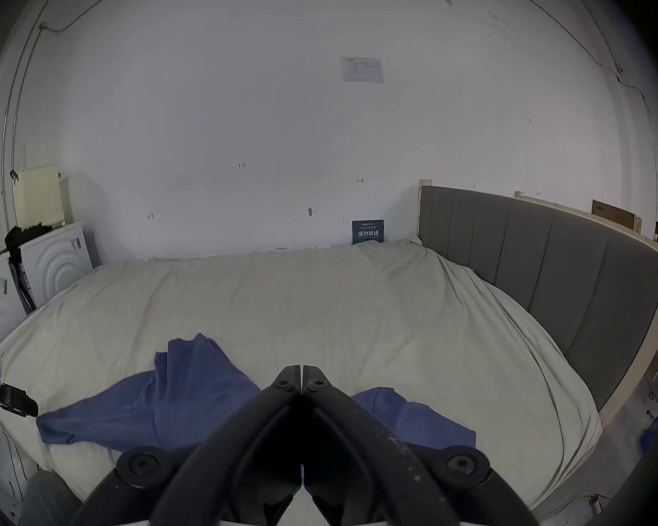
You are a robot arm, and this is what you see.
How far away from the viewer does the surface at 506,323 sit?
17.6 in
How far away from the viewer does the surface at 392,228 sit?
49.3 in
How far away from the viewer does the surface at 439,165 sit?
45.2 in
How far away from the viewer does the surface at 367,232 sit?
49.1 in
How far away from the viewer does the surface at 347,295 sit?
25.7 in
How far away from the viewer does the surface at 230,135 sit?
39.6 in
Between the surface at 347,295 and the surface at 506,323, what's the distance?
17.3 in
